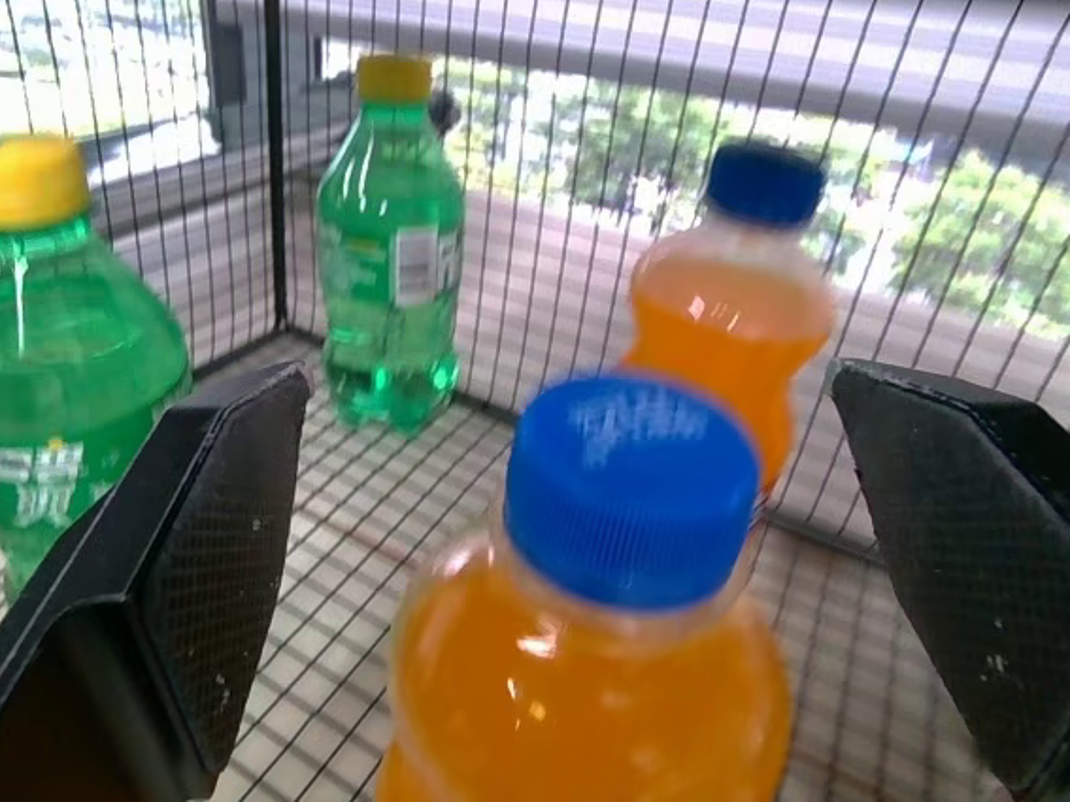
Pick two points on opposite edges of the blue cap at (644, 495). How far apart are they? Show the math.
Physical size ≈ 3.2 cm
Edge pixels: (507, 464), (750, 520)
Size in the image = √((750 − 507)² + (520 − 464)²) = 249 px
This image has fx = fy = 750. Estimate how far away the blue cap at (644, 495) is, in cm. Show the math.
Distance = focal length × physical size / size in the image = 750 × 3.2 / 249 = 9.6 cm
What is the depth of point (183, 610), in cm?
6.4
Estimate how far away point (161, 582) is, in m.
0.061
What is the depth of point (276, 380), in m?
0.092
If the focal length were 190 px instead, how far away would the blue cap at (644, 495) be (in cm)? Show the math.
Distance = focal length × physical size / size in the image = 190 × 3.2 / 249 = 2.4 cm
